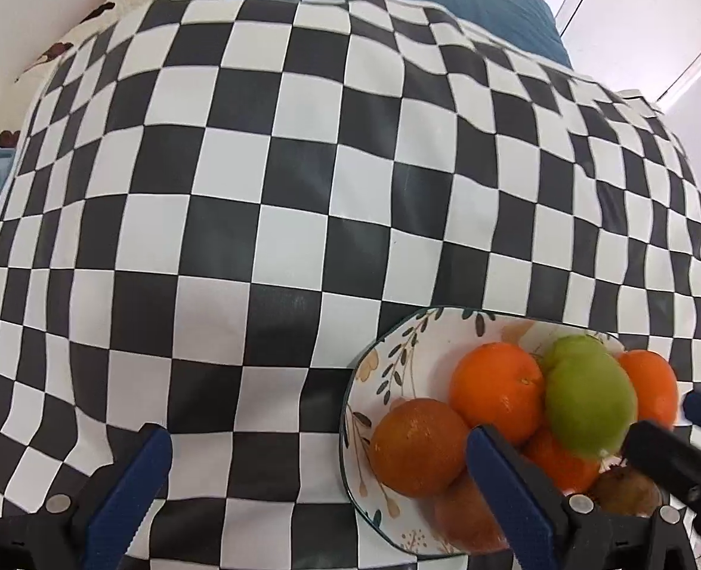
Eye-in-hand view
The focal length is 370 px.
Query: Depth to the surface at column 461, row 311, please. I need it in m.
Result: Approximately 0.232 m.
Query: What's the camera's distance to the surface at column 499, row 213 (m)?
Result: Approximately 0.237 m.
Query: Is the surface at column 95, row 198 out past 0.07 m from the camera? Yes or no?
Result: Yes.
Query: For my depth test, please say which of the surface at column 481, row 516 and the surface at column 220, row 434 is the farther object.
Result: The surface at column 220, row 434.
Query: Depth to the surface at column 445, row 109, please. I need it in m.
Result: Approximately 0.225 m.
